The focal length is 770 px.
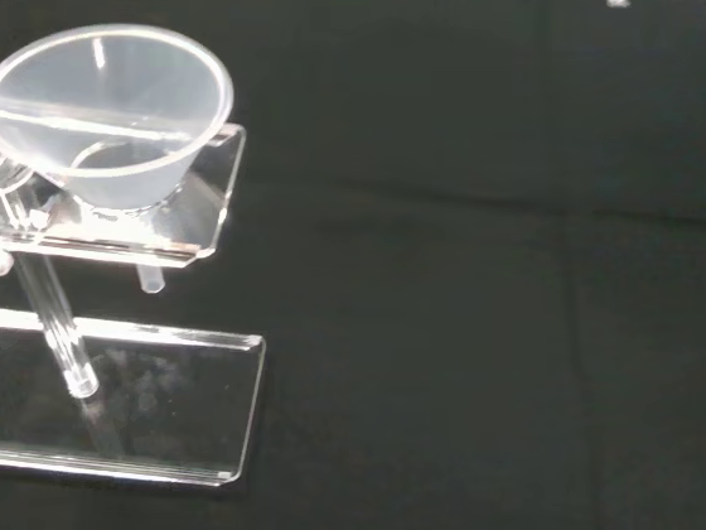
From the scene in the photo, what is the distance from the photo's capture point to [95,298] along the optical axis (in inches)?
19.81

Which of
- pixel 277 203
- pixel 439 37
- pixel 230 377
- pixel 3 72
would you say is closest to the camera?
pixel 3 72

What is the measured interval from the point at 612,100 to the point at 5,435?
1.771 ft

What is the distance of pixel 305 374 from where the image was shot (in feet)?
1.557

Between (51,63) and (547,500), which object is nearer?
(51,63)

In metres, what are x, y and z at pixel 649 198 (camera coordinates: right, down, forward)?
(0.228, -0.051, 0.597)

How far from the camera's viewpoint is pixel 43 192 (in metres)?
0.311

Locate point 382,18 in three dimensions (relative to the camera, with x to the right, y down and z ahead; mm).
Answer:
(28, -235, 737)

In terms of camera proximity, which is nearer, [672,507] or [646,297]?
[672,507]

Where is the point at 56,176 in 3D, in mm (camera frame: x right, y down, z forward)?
(-102, -31, 267)

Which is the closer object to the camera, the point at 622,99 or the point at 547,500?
the point at 547,500

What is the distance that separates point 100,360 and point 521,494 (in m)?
0.260

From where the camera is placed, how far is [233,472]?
1.406ft

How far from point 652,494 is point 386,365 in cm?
16.8

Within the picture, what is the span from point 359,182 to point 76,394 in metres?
0.258

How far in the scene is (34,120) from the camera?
0.967 ft

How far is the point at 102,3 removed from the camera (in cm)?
72.5

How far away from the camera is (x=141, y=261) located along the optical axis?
0.296m

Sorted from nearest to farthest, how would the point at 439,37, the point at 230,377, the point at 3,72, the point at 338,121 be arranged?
the point at 3,72 < the point at 230,377 < the point at 338,121 < the point at 439,37

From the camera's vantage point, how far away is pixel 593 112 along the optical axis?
26.06 inches

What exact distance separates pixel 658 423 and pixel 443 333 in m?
0.140

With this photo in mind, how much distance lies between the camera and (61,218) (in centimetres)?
30.3

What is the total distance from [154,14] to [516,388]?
48.3 cm
